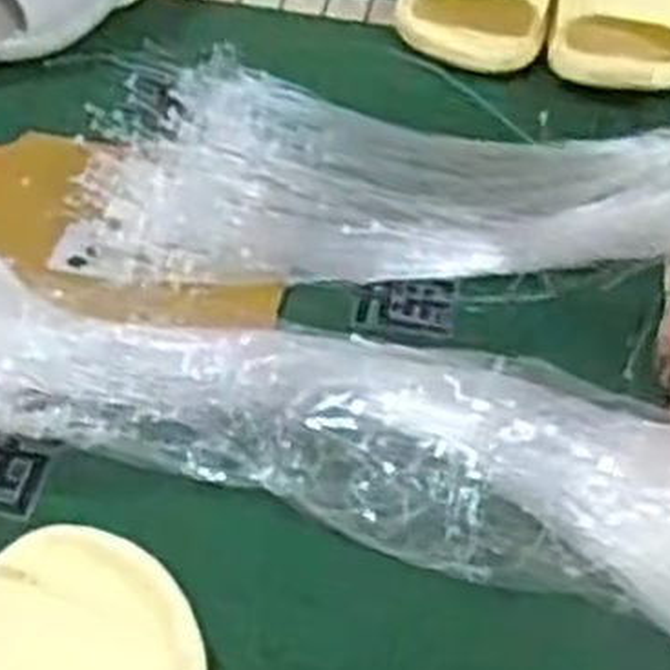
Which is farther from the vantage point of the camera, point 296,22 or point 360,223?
point 296,22

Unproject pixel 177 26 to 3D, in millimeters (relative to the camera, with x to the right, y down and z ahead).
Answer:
(-111, -216, 931)

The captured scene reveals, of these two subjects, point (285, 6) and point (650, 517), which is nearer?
point (650, 517)

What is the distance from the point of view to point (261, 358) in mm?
624

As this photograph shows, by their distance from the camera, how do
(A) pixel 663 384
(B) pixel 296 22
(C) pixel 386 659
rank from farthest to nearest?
(B) pixel 296 22, (A) pixel 663 384, (C) pixel 386 659

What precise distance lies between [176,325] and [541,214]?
24.4 centimetres

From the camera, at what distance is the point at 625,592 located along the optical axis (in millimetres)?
537

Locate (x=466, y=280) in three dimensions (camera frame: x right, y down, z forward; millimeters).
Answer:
(72, -30, 730)

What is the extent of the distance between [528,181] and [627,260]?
3.42 inches

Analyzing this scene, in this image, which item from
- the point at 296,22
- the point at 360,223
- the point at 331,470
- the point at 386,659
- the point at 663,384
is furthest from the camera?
the point at 296,22

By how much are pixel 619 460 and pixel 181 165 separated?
31.0cm

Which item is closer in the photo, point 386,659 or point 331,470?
point 386,659

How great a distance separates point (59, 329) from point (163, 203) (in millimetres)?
136

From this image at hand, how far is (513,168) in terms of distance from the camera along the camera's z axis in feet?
2.621

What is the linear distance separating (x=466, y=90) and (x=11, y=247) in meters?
0.323

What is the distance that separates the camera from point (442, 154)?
812mm

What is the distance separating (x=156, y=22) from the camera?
0.932 meters

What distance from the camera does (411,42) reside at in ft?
3.055

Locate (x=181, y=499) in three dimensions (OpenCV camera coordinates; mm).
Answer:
(-68, 73, 572)

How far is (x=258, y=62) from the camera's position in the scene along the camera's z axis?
879mm

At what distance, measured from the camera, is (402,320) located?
707mm

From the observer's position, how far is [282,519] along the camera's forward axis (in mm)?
568

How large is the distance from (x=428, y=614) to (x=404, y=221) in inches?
11.01
